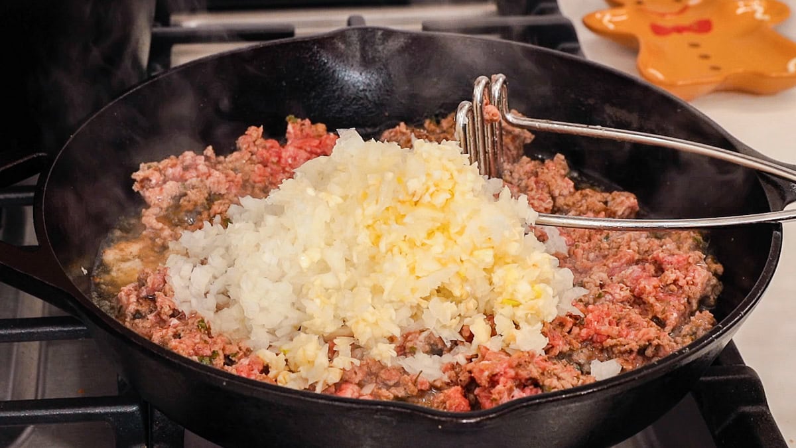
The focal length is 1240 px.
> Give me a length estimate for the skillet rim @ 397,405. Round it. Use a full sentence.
In real life, the skillet rim @ 397,405 is about 12 inches long.
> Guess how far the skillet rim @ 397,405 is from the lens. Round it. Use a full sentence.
Looking through the camera, the skillet rim @ 397,405 is about 19 inches away.
